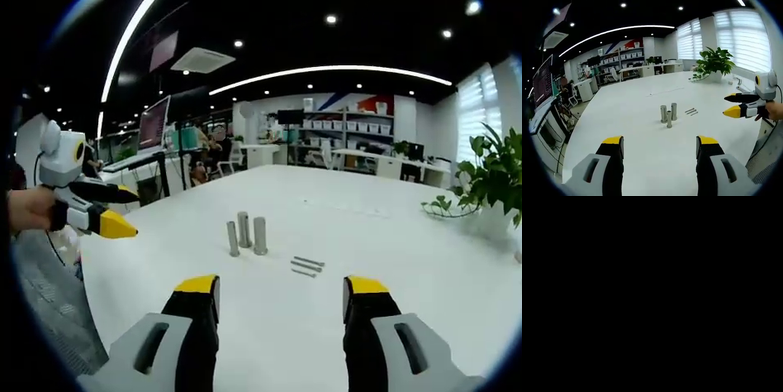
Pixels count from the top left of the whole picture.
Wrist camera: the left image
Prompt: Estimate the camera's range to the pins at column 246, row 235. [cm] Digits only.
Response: 30.8

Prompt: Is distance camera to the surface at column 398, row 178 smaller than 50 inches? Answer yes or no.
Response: No.

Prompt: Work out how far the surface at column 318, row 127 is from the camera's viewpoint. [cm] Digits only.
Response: 509.6

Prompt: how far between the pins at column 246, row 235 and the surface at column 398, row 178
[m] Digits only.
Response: 2.942

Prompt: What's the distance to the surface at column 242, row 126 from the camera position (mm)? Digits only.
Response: 5951

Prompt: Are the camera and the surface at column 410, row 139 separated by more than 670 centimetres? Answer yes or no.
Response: No.

